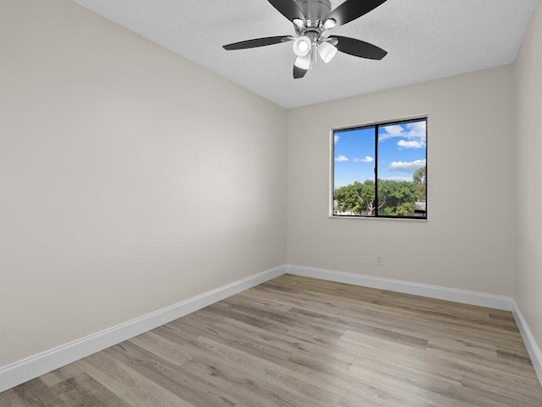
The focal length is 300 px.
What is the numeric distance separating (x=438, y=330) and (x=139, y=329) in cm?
265

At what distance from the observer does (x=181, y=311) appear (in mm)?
2961

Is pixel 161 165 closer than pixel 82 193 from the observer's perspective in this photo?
No

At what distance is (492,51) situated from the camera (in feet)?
9.12

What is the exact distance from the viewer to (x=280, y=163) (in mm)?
4526

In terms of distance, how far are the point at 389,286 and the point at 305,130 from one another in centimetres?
249

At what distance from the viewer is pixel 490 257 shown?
3.16 metres

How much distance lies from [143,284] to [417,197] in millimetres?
3354

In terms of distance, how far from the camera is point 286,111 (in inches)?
183

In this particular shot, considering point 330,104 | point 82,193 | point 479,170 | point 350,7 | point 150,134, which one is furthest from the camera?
point 330,104

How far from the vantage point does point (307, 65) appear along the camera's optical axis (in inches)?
97.5

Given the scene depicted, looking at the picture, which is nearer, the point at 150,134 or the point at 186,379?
the point at 186,379

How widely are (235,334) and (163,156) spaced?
1.75m

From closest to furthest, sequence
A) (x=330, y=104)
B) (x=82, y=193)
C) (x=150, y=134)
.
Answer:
1. (x=82, y=193)
2. (x=150, y=134)
3. (x=330, y=104)

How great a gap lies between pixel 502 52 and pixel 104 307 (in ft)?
13.9

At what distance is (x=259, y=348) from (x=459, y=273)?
8.07ft

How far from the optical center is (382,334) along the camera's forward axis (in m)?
2.56

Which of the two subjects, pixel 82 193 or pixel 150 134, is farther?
pixel 150 134

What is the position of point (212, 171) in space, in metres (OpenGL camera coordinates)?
(-0.66, 0.37, -3.36)

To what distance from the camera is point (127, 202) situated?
2.52 metres

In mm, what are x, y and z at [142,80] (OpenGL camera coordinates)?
(-1140, 1091, -2626)

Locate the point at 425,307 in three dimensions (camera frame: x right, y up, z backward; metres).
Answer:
(1.67, -1.12, -3.17)

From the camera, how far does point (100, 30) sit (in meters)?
2.33
